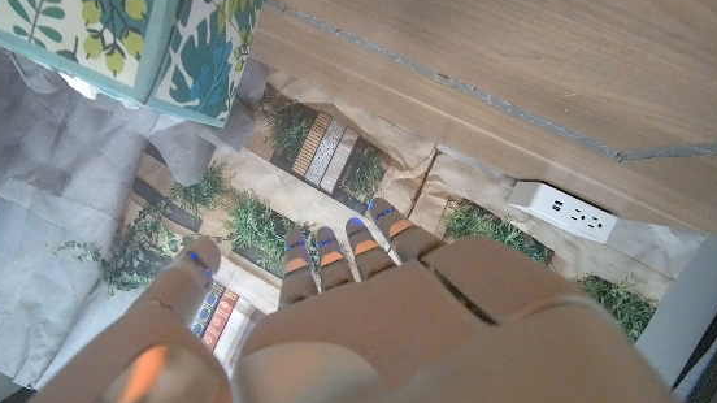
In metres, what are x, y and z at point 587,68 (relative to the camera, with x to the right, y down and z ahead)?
(0.143, -0.077, 0.201)

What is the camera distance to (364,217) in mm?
557

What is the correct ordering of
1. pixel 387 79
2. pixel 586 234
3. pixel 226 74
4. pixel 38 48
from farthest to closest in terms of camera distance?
pixel 586 234
pixel 387 79
pixel 226 74
pixel 38 48

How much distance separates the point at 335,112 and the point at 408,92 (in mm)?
202

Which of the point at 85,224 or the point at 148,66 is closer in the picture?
the point at 148,66

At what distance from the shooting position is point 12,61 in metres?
0.531

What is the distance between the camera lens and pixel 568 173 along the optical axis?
412mm

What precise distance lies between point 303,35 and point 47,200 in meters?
0.643

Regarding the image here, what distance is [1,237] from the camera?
0.550m

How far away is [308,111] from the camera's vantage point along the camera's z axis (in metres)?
0.541

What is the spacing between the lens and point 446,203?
1.842ft

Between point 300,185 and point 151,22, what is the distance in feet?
1.317

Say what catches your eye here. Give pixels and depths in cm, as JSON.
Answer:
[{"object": "power strip", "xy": [566, 211], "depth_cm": 50.7}, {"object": "tissue box", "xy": [116, 37], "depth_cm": 14.8}]

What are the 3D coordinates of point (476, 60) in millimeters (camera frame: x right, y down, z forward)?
(91, -102, 243)

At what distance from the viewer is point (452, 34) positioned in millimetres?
223

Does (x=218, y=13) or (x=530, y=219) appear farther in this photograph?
(x=530, y=219)

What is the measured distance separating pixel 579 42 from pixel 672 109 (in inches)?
3.27

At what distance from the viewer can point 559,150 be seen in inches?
13.62
